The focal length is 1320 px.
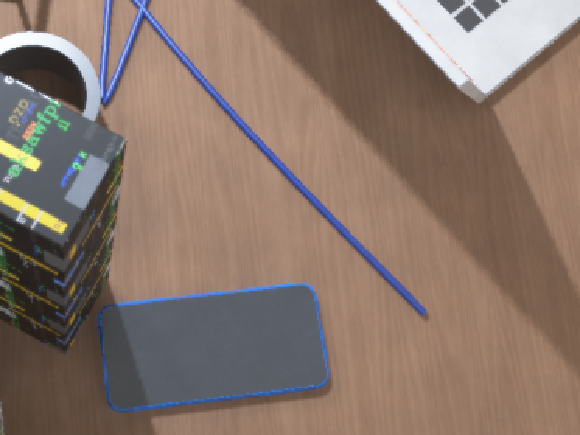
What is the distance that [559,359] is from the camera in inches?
37.88

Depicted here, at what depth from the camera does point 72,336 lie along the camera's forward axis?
882 mm

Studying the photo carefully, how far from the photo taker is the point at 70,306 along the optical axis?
773 millimetres

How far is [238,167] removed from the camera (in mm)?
961
